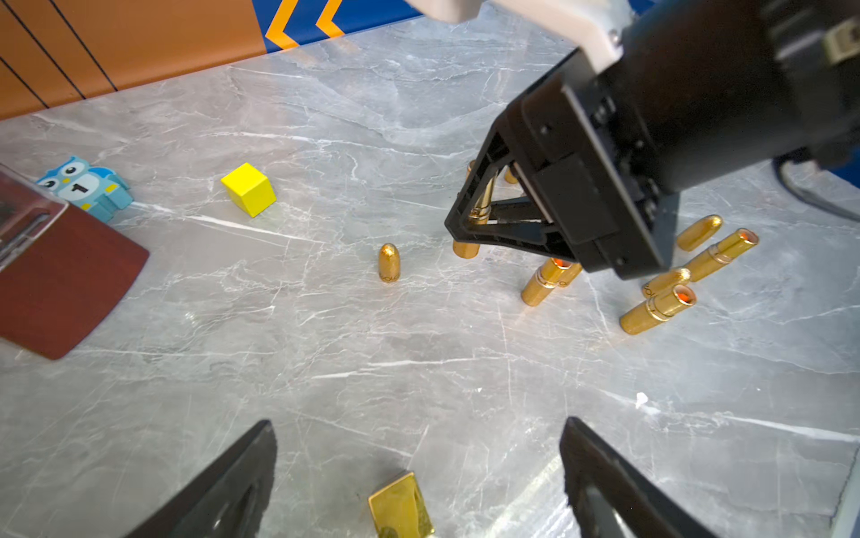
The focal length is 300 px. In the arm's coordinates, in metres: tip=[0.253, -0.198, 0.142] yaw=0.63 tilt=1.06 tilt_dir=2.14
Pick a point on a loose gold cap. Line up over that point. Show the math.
Loose gold cap: at (389, 263)
Going straight down, the gripper lands at: (403, 457)
Error right in the image ~ -0.016 m
Error up in the image ~ 0.127 m
Image right, in the arm's axes = (cos(yaw), sin(yaw)) = (cos(0.63), sin(0.63)) = (0.808, 0.589)
Image up, in the arm's axes = (-sin(yaw), cos(yaw)) = (-0.589, 0.808)
Move = error right * image right + error up * image up = -0.016 * (0.808, 0.589) + 0.127 * (-0.589, 0.808) = (-0.088, 0.093) m
Goal = tip + move = (0.253, -0.198) + (-0.088, 0.093) = (0.165, -0.105) m
Distance to move = sqrt((-0.088)**2 + 0.093**2) = 0.128 m
Lined up already (within 0.02 m)? 0.128 >= 0.02, so no
